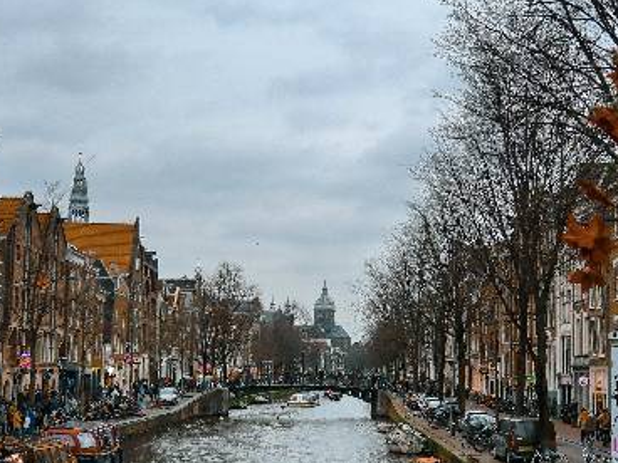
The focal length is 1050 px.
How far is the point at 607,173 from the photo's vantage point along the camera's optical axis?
79.8 feet

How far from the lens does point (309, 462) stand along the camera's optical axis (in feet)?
172

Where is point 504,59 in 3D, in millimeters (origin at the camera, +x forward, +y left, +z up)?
(24417, -4485, 3930)

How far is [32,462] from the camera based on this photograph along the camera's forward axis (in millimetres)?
36186

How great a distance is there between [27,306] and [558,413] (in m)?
36.1

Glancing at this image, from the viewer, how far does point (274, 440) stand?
68712 millimetres

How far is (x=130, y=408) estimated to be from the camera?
75978 mm

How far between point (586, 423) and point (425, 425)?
20.7 m

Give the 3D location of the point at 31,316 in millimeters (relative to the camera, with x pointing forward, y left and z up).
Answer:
(60983, 16199, -4956)

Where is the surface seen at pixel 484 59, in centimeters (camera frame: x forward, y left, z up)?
(2633, -434, 424)

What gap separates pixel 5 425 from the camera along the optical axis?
51345mm

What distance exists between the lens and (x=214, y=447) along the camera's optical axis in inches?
2426

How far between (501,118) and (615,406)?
752 centimetres

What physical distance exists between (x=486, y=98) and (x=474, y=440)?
79.2 ft

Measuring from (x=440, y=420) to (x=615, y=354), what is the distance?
43.0m

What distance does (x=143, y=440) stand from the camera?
6645 centimetres

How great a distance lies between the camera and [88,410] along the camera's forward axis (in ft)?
234
